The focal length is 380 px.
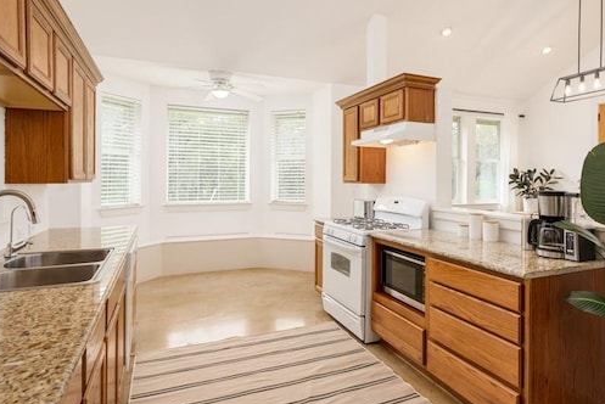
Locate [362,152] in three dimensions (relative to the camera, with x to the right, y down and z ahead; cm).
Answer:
(65, -53, 397)

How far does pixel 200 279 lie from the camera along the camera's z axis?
17.0 ft

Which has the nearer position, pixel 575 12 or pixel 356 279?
pixel 356 279

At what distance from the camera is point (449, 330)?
2.26 metres

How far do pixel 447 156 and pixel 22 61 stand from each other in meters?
2.94

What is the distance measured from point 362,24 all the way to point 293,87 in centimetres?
148

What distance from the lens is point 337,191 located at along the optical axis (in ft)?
16.5

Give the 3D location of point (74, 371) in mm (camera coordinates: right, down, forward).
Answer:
(-614, 459, 1112)

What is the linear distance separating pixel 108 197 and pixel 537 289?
4718 mm

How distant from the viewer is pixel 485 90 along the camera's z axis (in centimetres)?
545

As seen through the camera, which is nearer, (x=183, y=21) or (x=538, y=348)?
(x=538, y=348)

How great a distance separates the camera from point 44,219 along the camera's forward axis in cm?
331

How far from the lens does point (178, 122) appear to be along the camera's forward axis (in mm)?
5436

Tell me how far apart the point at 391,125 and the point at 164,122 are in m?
3.45

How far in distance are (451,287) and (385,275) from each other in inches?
33.8

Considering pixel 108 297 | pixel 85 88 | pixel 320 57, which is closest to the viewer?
pixel 108 297

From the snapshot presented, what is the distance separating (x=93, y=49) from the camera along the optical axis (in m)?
3.80

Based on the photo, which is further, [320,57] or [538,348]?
[320,57]

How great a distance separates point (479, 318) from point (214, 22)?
11.2 feet

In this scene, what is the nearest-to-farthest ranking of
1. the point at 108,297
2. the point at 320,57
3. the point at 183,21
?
the point at 108,297 < the point at 183,21 < the point at 320,57

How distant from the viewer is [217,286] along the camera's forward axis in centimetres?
486

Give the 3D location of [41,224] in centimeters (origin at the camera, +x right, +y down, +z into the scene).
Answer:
(-211, 17, 328)

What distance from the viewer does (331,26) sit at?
150 inches
